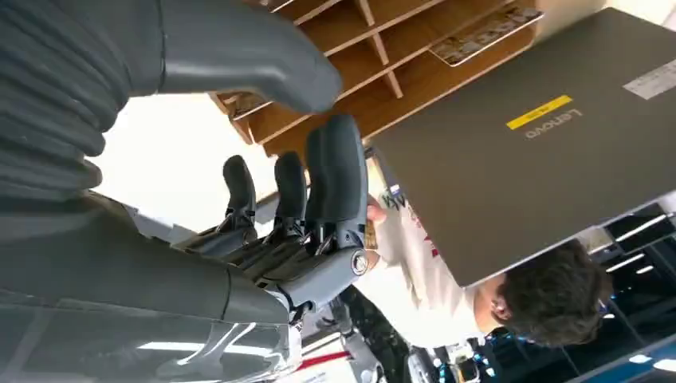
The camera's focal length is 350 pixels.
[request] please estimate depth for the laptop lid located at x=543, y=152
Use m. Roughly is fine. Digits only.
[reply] 0.36
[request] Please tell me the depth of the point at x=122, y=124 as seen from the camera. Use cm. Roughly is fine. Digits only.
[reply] 31
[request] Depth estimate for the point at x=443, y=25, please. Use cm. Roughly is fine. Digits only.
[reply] 22
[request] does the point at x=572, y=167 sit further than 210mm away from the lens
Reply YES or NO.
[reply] YES.
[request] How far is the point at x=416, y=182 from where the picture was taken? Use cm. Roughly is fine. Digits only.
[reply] 40
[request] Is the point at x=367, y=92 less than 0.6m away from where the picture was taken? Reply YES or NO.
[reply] YES.
